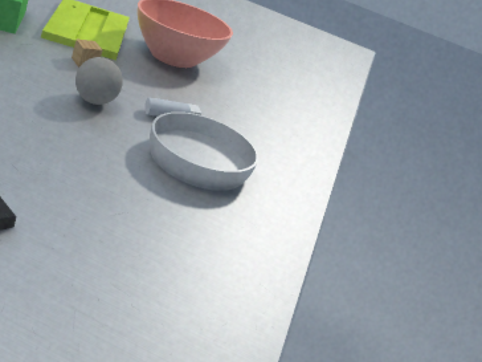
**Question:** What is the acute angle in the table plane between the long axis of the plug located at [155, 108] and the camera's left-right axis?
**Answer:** Approximately 19 deg.

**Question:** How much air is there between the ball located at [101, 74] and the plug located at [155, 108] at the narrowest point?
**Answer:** Approximately 2.9cm.

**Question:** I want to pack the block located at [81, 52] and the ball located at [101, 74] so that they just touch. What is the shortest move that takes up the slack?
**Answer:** Approximately 5.0cm.

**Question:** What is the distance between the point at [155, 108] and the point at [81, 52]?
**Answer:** Approximately 10.7cm.

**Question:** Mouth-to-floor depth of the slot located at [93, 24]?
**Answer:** Approximately 0.6cm.

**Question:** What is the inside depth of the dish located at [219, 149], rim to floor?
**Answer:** Approximately 1.6cm.

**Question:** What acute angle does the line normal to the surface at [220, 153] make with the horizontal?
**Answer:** Approximately 90 deg.

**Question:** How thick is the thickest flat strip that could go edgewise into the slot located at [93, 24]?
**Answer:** Approximately 2.3cm.

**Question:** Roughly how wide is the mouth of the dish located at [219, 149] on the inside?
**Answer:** Approximately 9.1cm.

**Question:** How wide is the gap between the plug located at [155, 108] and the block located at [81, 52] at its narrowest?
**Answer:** Approximately 8.1cm.

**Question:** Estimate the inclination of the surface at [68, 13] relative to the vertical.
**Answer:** Approximately 90 deg.

